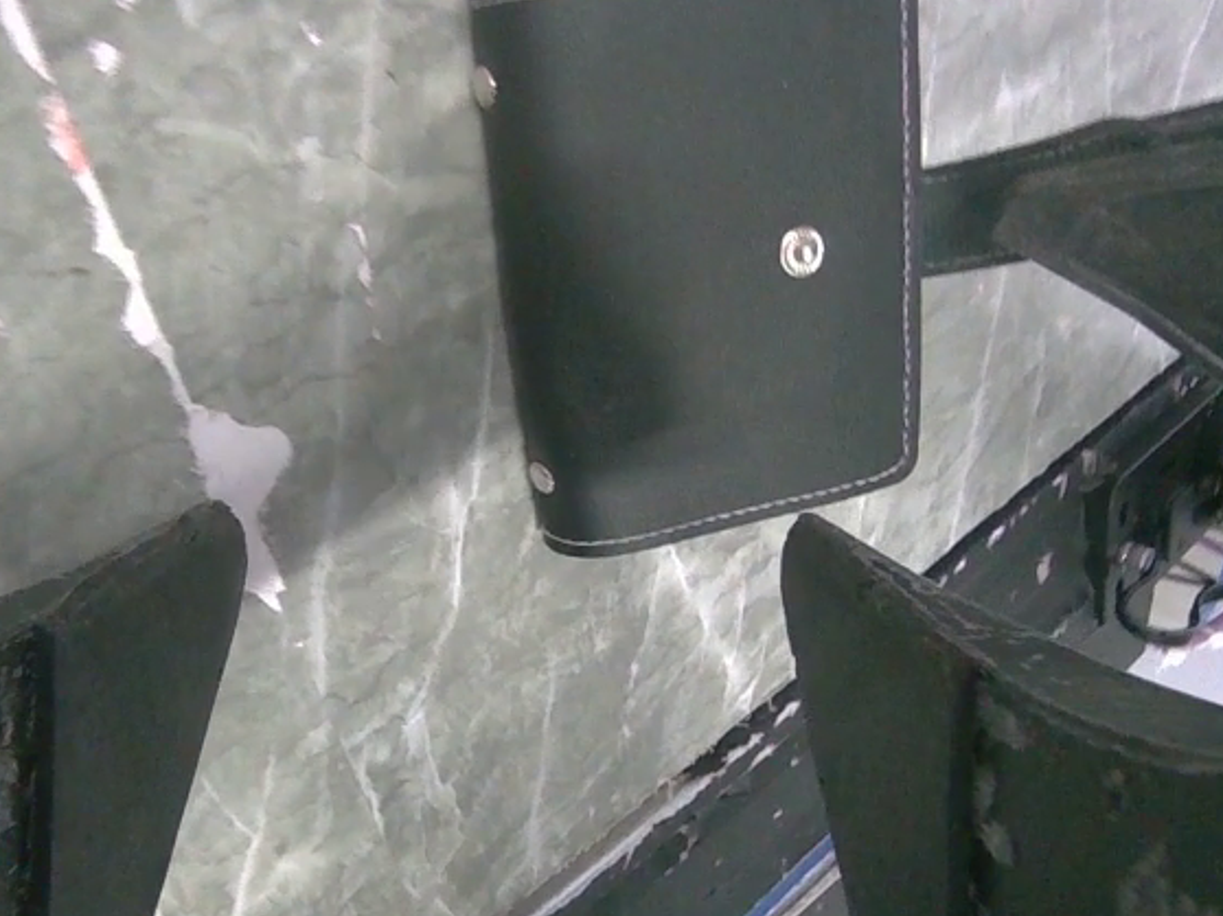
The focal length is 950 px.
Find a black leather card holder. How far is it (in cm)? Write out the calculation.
Position in the image: (695, 79)
Edge pixels: (499, 272), (915, 219)
Apparent size = sqrt((915 - 499)**2 + (272 - 219)**2) = 419 px
Real size ~ 7.6 cm
Depth = focal length * real size / apparent size = 950 * 7.6 / 419 = 17.2 cm
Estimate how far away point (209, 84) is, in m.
0.14
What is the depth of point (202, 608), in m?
0.13
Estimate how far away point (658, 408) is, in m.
0.17
